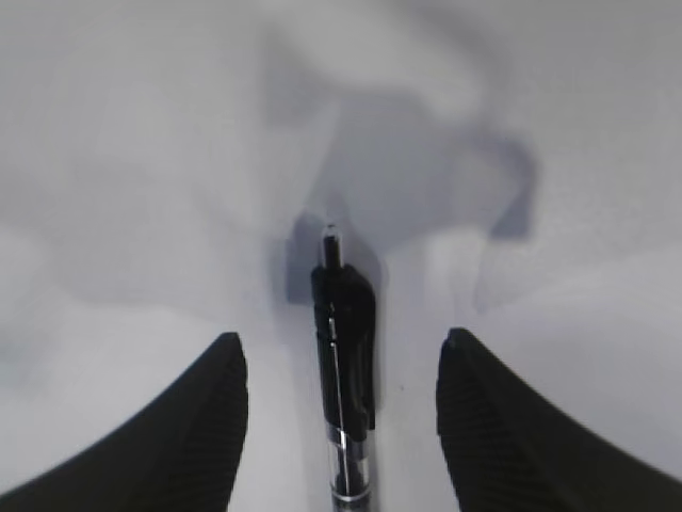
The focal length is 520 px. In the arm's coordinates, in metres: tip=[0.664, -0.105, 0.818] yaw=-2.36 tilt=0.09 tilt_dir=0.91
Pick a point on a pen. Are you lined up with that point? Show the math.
Pen: at (344, 301)
Where the gripper would land: (341, 319)
Error right in the image: about 0.001 m
Error up in the image: about 0.005 m
Image right, in the arm's axes = (cos(yaw), sin(yaw)) = (cos(-2.36), sin(-2.36)) = (-0.710, -0.704)
Image up, in the arm's axes = (-sin(yaw), cos(yaw)) = (0.704, -0.710)
Move = error right * image right + error up * image up = 0.001 * (-0.710, -0.704) + 0.005 * (0.704, -0.710) = (0.003, -0.004) m
Goal = tip + move = (0.664, -0.105) + (0.003, -0.004) = (0.667, -0.109) m
Length of the move = sqrt(0.003^2 + (-0.004)^2) = 0.005 m
Lined up (within 0.02 m)? 0.005 < 0.02, so yes
